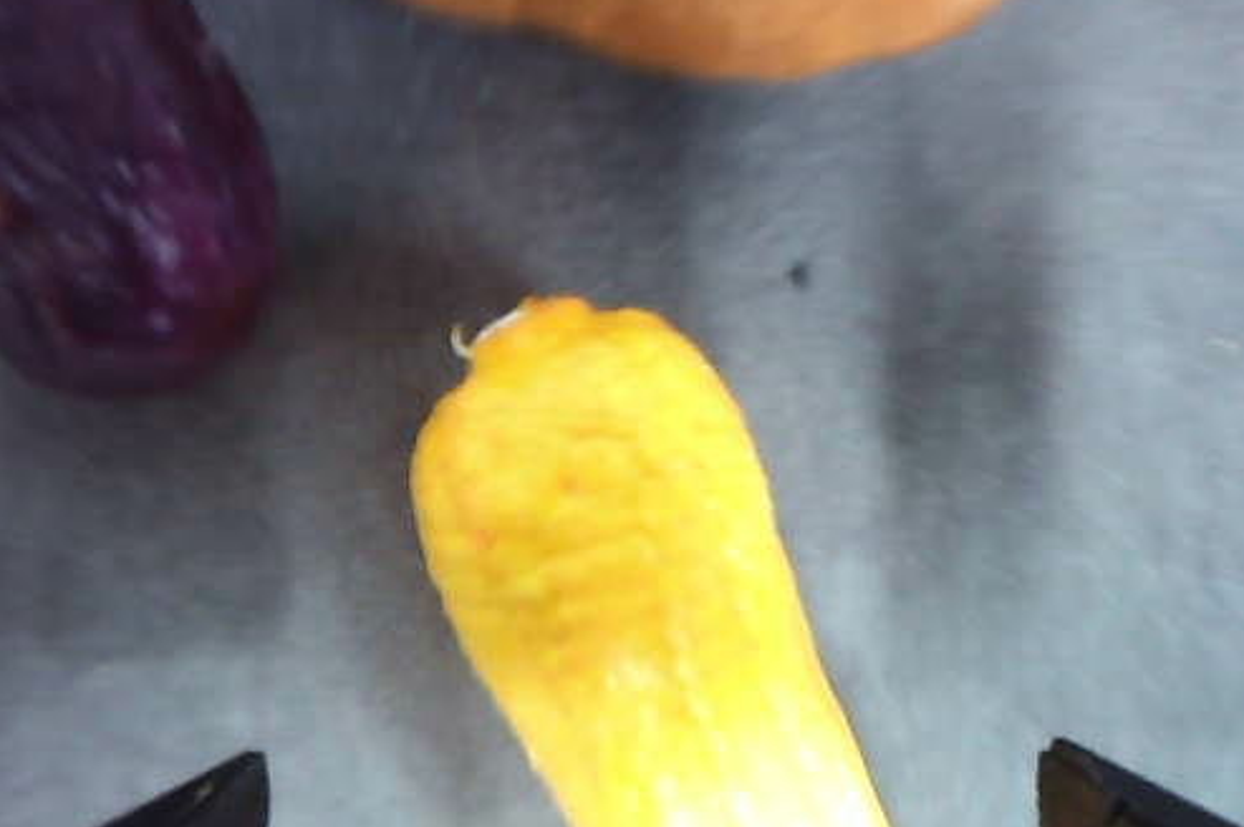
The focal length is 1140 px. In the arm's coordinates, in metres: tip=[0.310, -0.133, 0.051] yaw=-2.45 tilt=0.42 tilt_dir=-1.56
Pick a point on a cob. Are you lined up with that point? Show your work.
Cob: pixel (664, 729)
Where the gripper would land: (643, 771)
Offset right in the picture: about 0.002 m
Offset up in the picture: about 0.004 m
Picture right, in the arm's axes = (cos(yaw), sin(yaw)) = (cos(-2.45), sin(-2.45)) = (-0.770, -0.638)
Picture up, in the arm's axes = (-sin(yaw), cos(yaw)) = (0.638, -0.770)
Move = offset right * picture right + offset up * picture up = 0.002 * (-0.770, -0.638) + 0.004 * (0.638, -0.770) = (0.001, -0.004) m
New position = tip + move = (0.310, -0.133) + (0.001, -0.004) = (0.311, -0.137) m
Distance to move = sqrt(0.001^2 + (-0.004)^2) = 0.004 m
Lined up (within 0.02 m)? 0.004 < 0.02, so yes
